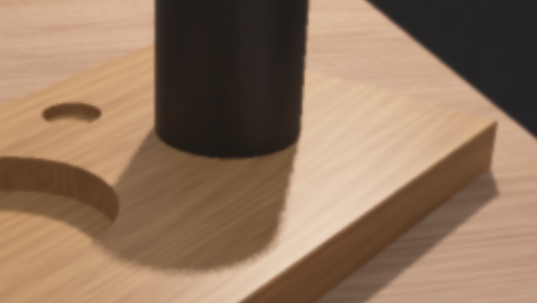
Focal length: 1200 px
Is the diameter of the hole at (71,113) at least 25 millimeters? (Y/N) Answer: N
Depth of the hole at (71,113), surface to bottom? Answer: 3 millimeters
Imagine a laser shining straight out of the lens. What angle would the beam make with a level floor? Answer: 24°
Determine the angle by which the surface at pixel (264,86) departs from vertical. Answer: 0°
